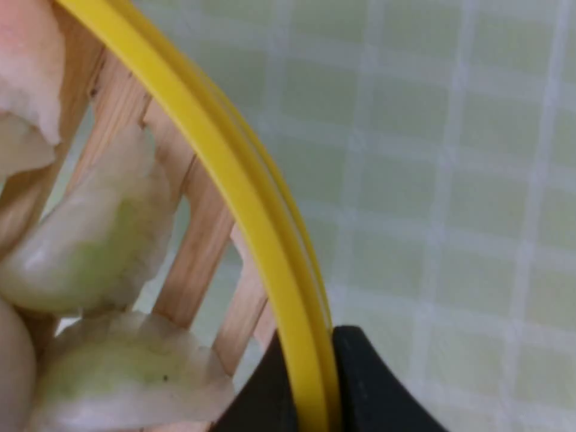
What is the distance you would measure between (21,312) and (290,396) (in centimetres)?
6.5

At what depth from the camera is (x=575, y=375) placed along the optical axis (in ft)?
0.92

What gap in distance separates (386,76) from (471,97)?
0.04 meters

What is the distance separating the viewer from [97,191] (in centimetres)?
11.2

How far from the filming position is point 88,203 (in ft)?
0.36

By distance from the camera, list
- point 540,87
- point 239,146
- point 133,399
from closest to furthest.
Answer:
1. point 239,146
2. point 133,399
3. point 540,87

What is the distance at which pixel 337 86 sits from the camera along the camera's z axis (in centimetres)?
27.8

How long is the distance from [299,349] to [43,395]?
62 mm

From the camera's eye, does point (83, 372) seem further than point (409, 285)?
No

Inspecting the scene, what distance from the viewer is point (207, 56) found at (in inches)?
11.05

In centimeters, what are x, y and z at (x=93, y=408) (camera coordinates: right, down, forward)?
(-3.8, 3.8, 10.8)

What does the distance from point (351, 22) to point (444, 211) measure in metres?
0.11

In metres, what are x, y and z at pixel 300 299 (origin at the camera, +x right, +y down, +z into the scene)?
(0.002, 0.012, 0.080)

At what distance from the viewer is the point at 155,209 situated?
11.7 cm

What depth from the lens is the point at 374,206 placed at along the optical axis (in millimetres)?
281

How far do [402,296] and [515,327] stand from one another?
2.36 inches

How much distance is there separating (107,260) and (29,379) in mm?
28

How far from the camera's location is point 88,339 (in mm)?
114

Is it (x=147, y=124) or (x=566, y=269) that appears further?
(x=566, y=269)

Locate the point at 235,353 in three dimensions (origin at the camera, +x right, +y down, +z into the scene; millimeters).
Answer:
(-12, 31, 122)

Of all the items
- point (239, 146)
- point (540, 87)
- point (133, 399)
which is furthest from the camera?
point (540, 87)

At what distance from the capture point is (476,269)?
0.28 m

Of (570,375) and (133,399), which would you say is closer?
(133,399)
